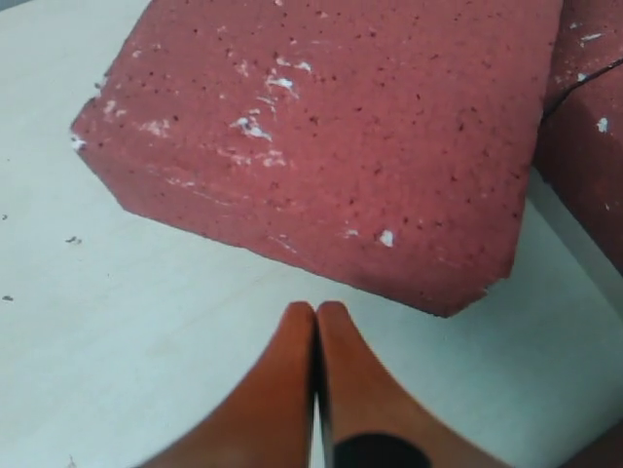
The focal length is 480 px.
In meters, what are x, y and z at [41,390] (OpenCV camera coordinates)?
(-0.109, 0.072, 0.196)

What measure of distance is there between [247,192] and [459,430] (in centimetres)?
13.9

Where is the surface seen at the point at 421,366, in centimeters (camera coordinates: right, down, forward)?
(4.7, 6.5, 20.5)

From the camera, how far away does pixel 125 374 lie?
0.654 ft

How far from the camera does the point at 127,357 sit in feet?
0.663

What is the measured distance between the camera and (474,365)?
0.675 ft

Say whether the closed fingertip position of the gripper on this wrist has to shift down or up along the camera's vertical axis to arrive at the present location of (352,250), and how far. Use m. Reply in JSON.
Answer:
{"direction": "up", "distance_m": 0.021}

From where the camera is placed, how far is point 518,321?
0.701 feet

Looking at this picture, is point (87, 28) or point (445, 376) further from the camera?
point (87, 28)

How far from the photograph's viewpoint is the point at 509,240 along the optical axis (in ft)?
0.399

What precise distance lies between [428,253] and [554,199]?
5.84 inches

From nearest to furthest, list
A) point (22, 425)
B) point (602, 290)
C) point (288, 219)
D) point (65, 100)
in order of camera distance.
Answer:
point (288, 219), point (22, 425), point (602, 290), point (65, 100)

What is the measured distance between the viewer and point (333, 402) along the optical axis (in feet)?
0.245

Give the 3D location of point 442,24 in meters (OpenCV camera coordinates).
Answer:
(0.040, -0.057, 0.147)

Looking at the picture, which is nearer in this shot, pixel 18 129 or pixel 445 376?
pixel 445 376

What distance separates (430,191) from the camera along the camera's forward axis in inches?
4.96

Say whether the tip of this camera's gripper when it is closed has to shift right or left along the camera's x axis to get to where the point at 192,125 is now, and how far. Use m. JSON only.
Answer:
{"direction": "left", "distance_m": 0.034}

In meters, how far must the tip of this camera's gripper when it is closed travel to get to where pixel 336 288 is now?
0.097

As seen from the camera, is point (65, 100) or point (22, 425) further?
point (65, 100)

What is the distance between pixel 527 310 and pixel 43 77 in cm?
26.3

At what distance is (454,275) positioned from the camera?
12.4 cm

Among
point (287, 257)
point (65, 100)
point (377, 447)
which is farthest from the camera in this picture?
point (65, 100)

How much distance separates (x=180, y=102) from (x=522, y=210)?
3.83 inches

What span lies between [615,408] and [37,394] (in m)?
0.237

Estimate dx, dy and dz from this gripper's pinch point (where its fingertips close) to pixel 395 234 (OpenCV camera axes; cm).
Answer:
(2.0, -2.6, 0.2)

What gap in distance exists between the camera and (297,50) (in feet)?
0.470
